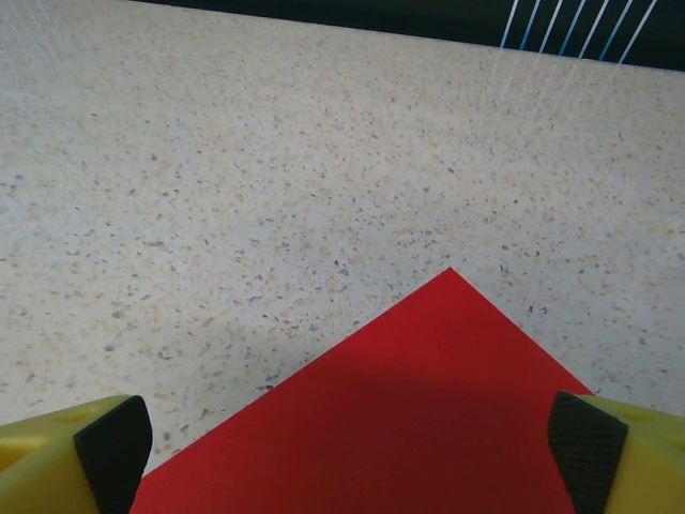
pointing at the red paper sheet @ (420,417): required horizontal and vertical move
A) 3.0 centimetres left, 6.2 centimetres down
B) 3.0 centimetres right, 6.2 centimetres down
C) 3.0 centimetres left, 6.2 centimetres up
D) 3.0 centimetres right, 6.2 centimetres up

B)

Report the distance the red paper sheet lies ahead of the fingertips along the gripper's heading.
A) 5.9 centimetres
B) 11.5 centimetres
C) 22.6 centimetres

A)

